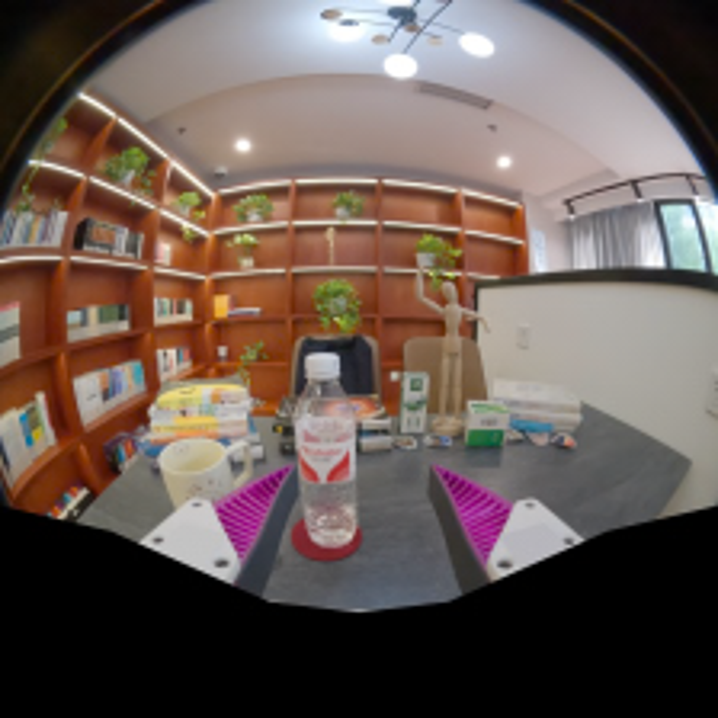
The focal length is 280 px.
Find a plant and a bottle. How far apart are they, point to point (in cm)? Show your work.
Plant: pixel (338, 302), depth ≈ 234.4 cm
Bottle: pixel (325, 421), depth ≈ 23.8 cm
Gap in the image plane ≈ 54.4 cm
Depth gap = 234.4 − 23.8 = 210.6 cm
Distance = √(gap in the image plane² + depth gap²) = √(54.4² + 210.6²) = 217.5 cm
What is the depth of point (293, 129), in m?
1.553
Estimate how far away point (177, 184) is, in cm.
171.1
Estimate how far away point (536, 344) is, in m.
0.952
